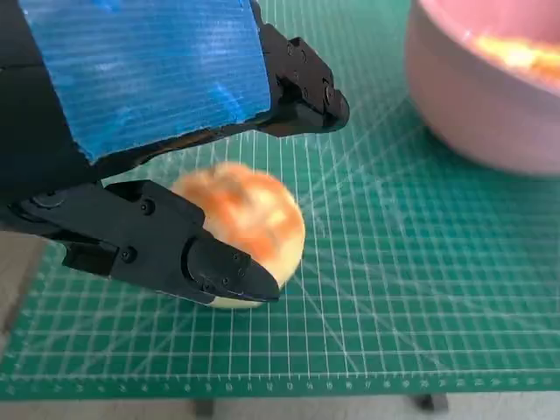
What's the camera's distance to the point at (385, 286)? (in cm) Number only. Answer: 19.5
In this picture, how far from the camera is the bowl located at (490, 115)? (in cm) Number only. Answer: 18.9
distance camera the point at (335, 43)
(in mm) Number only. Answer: 330
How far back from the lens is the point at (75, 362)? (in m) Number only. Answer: 0.156
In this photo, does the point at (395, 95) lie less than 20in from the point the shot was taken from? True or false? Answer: true
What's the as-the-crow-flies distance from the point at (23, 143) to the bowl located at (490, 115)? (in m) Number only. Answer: 0.213
